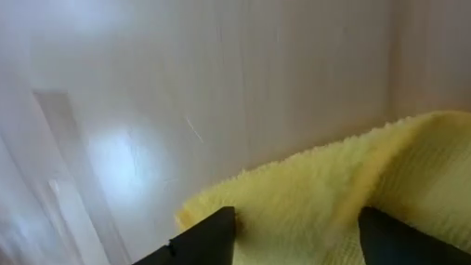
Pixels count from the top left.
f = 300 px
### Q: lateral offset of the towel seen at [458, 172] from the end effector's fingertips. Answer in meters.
right 0.043 m

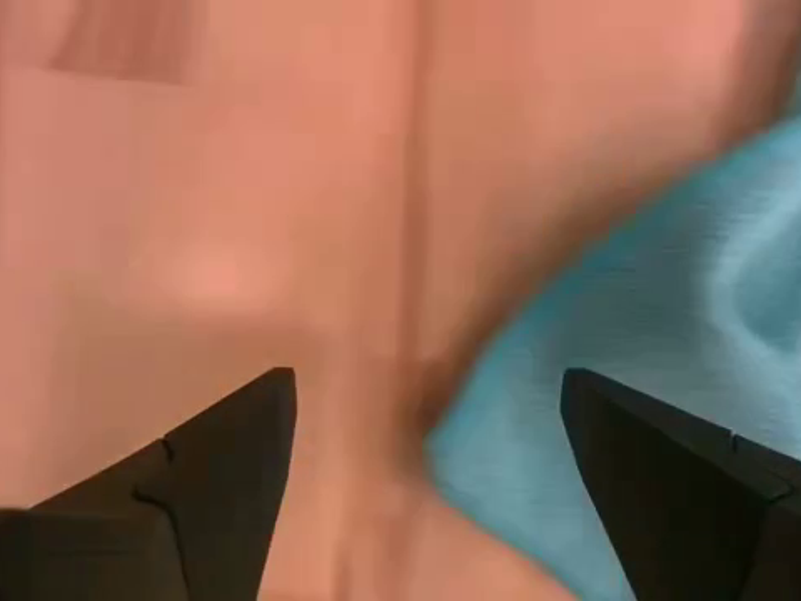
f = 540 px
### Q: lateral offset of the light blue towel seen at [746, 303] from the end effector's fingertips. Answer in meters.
right 0.085 m

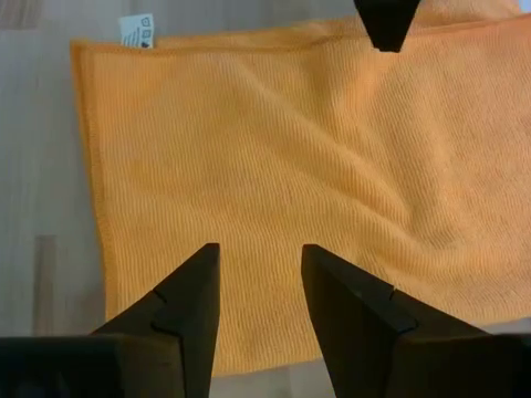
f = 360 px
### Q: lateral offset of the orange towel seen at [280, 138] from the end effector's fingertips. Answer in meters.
right 0.015 m

